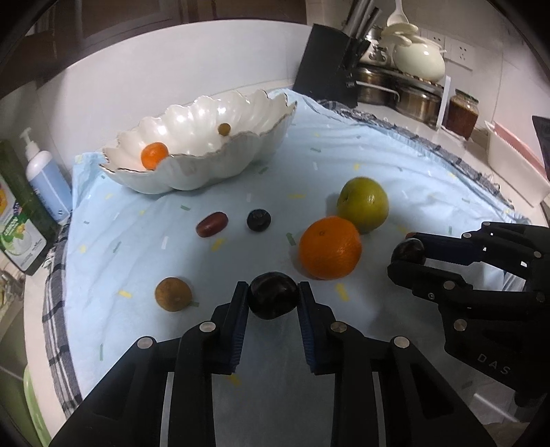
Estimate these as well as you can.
If I'm looking through this camera, how far away is pixel (394, 151)?
Answer:
Pixel (394, 151) sits about 281 millimeters away.
If I'm looking through this camera, how far away is pixel (421, 249)?
Answer:
Pixel (421, 249) sits about 118 millimeters away.
If I'm looking through this camera, how far away is pixel (273, 76)?
Answer:
Pixel (273, 76) sits about 454 millimeters away.
